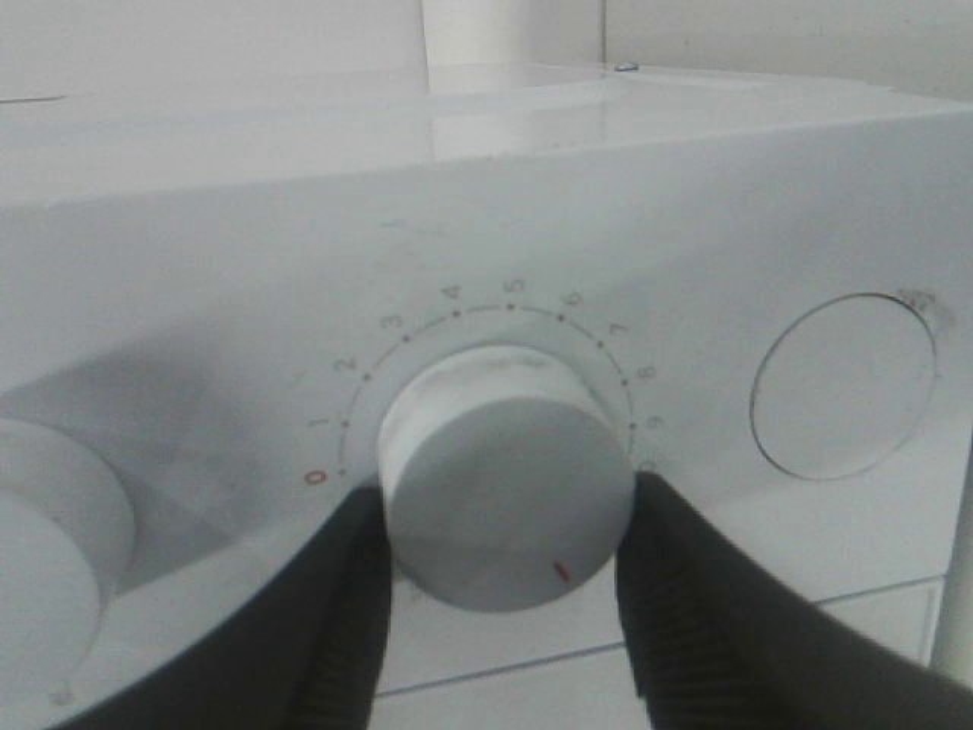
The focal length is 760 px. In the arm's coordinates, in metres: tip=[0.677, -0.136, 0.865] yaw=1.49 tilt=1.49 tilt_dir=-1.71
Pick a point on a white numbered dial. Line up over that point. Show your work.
White numbered dial: pixel (502, 464)
Where the gripper would land: (488, 535)
Error right in the image ≈ 0.011 m
Error up in the image ≈ 0.018 m
Image right, in the arm's axes = (cos(yaw), sin(yaw)) = (cos(1.49), sin(1.49)) = (0.081, 0.997)
Image up, in the arm's axes = (-sin(yaw), cos(yaw)) = (-0.997, 0.081)
Move = error right × image right + error up × image up = 0.011 × (0.081, 0.997) + 0.018 × (-0.997, 0.081) = (-0.017, 0.012) m
Goal = tip + move = (0.677, -0.136) + (-0.017, 0.012) = (0.660, -0.124) m
Distance to move = √((-0.017)² + 0.012²) = 0.021 m
Lined up to begin with (within 0.02 m)? 0.021 ≥ 0.02, so no
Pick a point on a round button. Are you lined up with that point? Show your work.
Round button: pixel (844, 388)
Where the gripper would land: (488, 535)
Error right in the image ≈ -0.010 m (as if seen from straight overhead; perspective puts the point's pixel right of the landing spot)
Error up in the image ≈ 0.019 m
Image right, in the arm's axes = (cos(yaw), sin(yaw)) = (cos(1.49), sin(1.49)) = (0.081, 0.997)
Image up, in the arm's axes = (-sin(yaw), cos(yaw)) = (-0.997, 0.081)
Move = error right × image right + error up × image up = -0.010 × (0.081, 0.997) + 0.019 × (-0.997, 0.081) = (-0.020, -0.008) m
Goal = tip + move = (0.677, -0.136) + (-0.020, -0.008) = (0.657, -0.144) m
Distance to move = √((-0.020)² + (-0.008)²) = 0.022 m
Lined up (within 0.02 m)? 0.022 ≥ 0.02, so no
